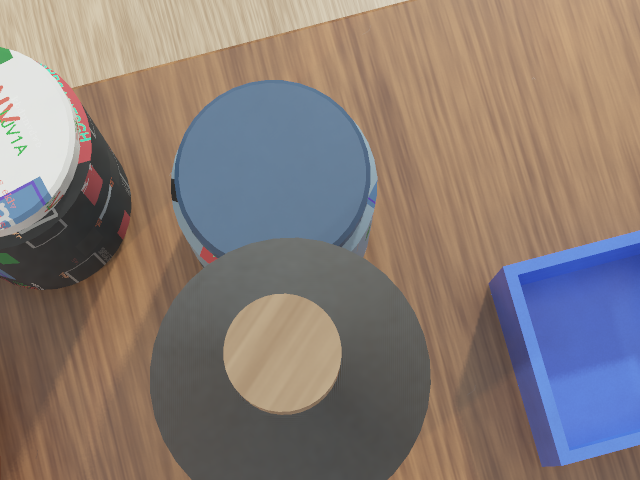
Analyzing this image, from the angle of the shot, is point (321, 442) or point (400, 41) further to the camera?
point (400, 41)

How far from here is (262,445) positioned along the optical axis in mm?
366

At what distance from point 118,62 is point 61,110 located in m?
1.15

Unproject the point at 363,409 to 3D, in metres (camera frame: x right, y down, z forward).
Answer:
(0.012, 0.048, 0.371)

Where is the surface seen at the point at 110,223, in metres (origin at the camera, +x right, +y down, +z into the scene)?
(-0.097, -0.008, 0.607)

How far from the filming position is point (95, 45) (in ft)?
5.41

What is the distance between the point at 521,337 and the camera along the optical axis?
1.954 feet

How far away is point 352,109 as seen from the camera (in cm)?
66.4

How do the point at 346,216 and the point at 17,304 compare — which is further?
the point at 17,304

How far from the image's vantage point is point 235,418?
1.188 ft

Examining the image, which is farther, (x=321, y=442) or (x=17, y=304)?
(x=17, y=304)

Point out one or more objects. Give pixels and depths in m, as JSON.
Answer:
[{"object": "jar", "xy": [273, 171], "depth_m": 0.540}]

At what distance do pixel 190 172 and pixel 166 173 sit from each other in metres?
0.12

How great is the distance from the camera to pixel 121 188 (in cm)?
61.8

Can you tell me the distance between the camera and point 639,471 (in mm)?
631

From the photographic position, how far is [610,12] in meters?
0.67

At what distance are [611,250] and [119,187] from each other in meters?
0.23
